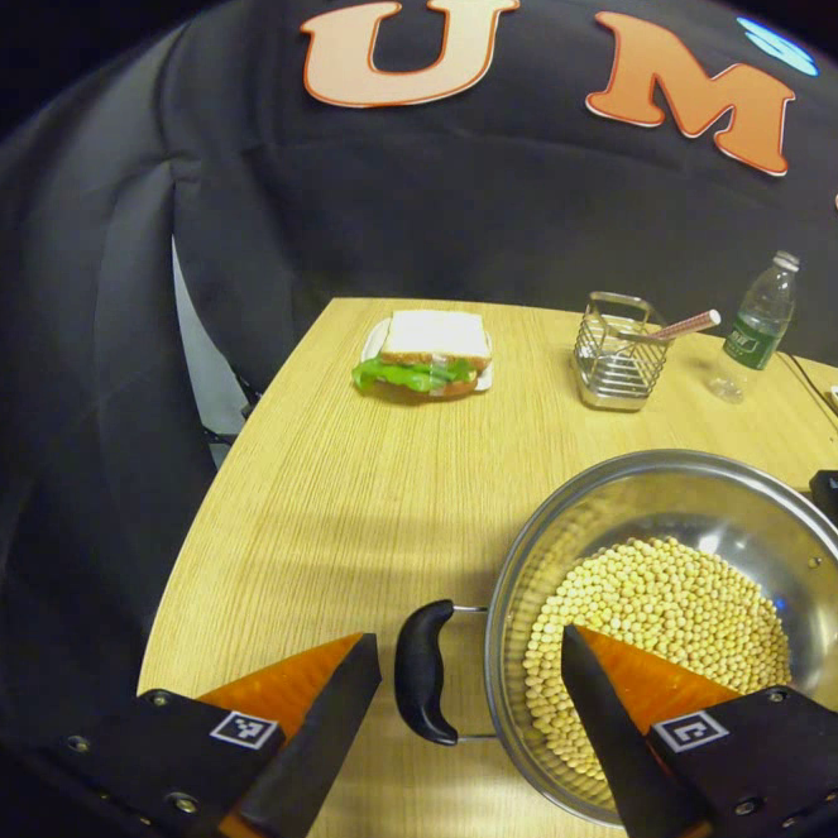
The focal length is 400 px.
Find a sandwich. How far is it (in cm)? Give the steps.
Location: (432, 358)
Edges: (378, 350), (490, 356)
Span in pixels = sqrt((490 - 378)**2 + (356 - 350)**2) = 112 px
True span ~ 10.7 cm
Depth = focal length * true span / span in pixels = 400 * 10.7 / 112 = 38.2 cm
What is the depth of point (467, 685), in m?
0.19
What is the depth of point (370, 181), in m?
0.44
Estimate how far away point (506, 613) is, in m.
0.17
